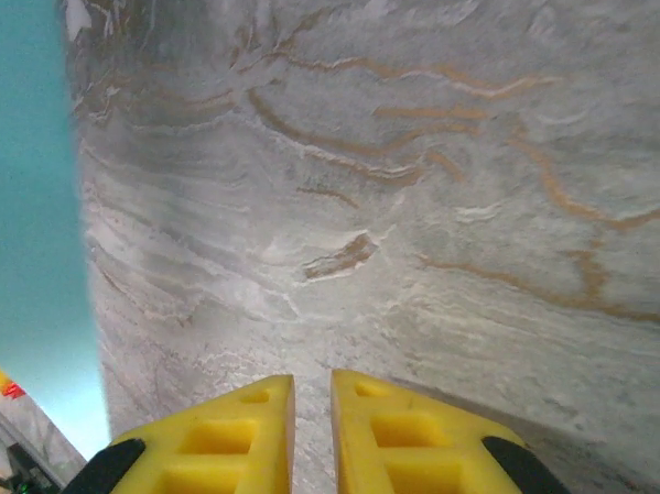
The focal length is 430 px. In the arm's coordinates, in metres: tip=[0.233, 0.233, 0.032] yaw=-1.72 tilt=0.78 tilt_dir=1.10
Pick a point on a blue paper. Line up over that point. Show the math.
Blue paper: at (10, 185)
Spot straight below the gripper: (364, 360)
Gap right in the image ≈ -0.055 m
Gap up in the image ≈ 0.045 m
Image right, in the arm's axes = (cos(yaw), sin(yaw)) = (cos(-1.72), sin(-1.72)) = (-0.149, -0.989)
Image up, in the arm's axes = (-sin(yaw), cos(yaw)) = (0.989, -0.149)
Move = gap right × image right + gap up × image up = -0.055 × (-0.149, -0.989) + 0.045 × (0.989, -0.149) = (0.053, 0.048) m
New position = tip + move = (0.233, 0.233) + (0.053, 0.048) = (0.286, 0.281) m
Distance to move = √(0.053² + 0.048²) = 0.072 m
Lined up before the move (within 0.02 m)? 0.072 ≥ 0.02, so no
